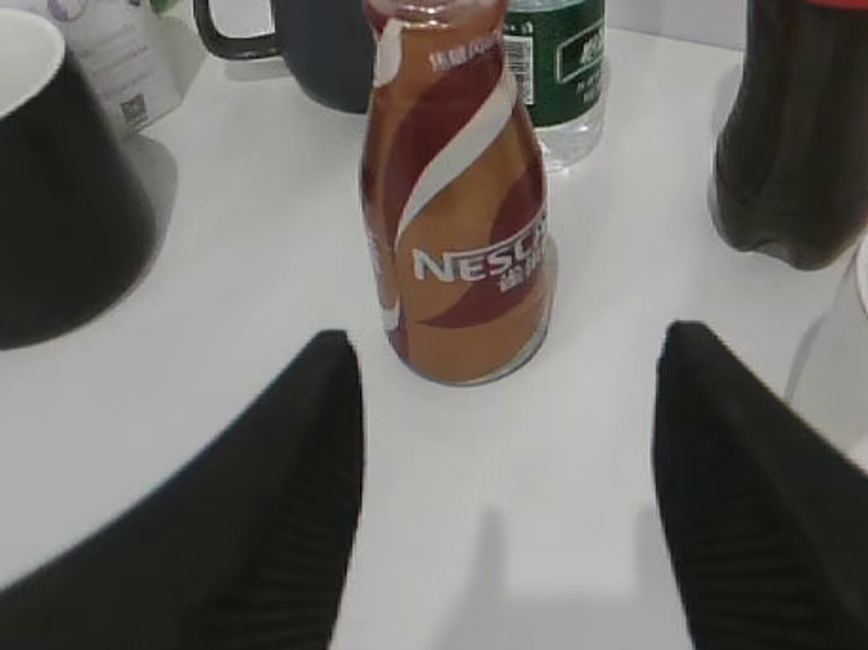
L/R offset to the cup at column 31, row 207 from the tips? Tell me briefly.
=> From here, 15.4 centimeters left.
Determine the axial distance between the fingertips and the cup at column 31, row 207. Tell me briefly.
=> 18.3 centimeters.
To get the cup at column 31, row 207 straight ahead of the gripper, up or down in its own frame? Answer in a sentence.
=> It's down in the gripper's frame.
